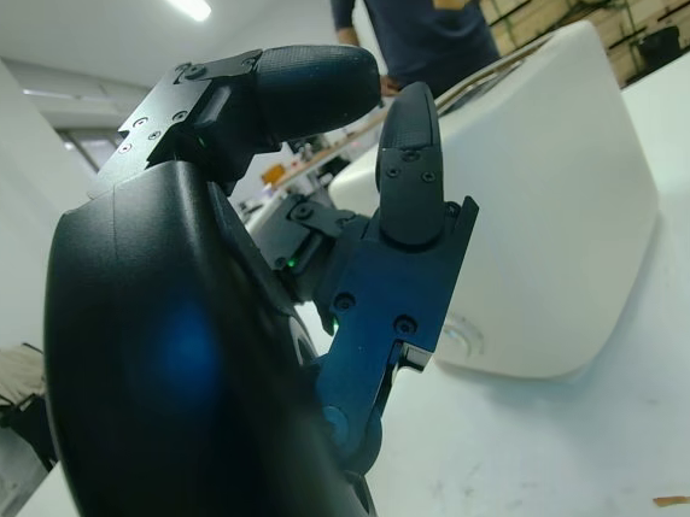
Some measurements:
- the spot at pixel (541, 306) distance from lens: 20cm
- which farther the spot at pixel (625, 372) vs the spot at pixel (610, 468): The spot at pixel (625, 372)
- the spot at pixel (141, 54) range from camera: 327cm
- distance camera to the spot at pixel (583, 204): 22cm
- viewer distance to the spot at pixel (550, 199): 20cm
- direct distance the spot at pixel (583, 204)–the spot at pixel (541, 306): 7cm
